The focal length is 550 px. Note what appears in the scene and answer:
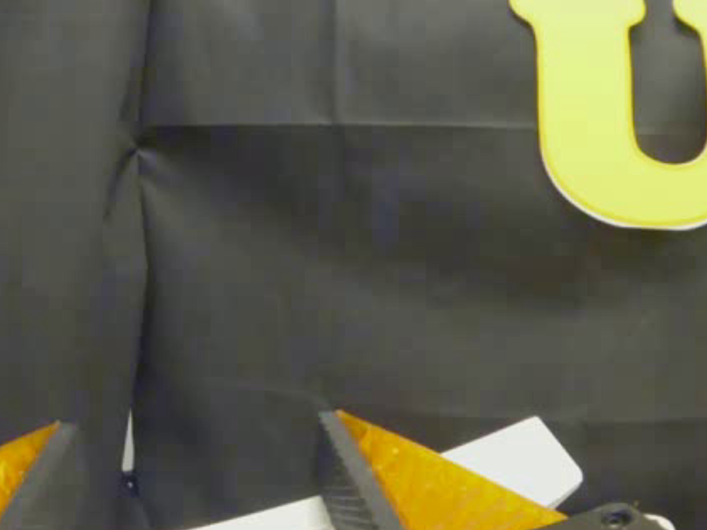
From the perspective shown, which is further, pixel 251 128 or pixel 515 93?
pixel 251 128

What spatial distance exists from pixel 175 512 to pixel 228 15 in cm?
96.2

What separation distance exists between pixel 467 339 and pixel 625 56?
42.1 cm

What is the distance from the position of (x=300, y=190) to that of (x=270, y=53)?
0.727 ft

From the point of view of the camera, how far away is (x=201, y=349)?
761 mm

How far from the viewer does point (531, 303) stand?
2.050 feet

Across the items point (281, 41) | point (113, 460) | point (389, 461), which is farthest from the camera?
point (113, 460)

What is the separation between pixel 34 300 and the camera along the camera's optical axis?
0.63 m

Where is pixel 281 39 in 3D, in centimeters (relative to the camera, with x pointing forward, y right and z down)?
(66.7, -8.4, -34.5)

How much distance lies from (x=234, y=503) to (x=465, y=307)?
0.53 metres

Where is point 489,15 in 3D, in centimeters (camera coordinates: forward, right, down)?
(58.2, 18.7, -32.8)

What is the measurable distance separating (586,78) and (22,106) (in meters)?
0.70

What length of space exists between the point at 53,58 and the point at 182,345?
516mm

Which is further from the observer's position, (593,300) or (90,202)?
(90,202)

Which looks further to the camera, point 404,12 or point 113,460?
point 113,460

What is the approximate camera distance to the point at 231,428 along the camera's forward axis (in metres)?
0.77

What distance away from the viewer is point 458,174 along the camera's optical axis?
624mm

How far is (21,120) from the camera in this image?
1.849 feet

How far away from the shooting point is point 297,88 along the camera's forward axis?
2.195 feet

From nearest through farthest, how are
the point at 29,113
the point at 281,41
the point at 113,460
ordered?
the point at 29,113 < the point at 281,41 < the point at 113,460

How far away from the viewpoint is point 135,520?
0.86 meters

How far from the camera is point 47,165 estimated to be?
2.022ft

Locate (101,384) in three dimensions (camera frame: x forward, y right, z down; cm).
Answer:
(76.6, -38.2, 22.7)
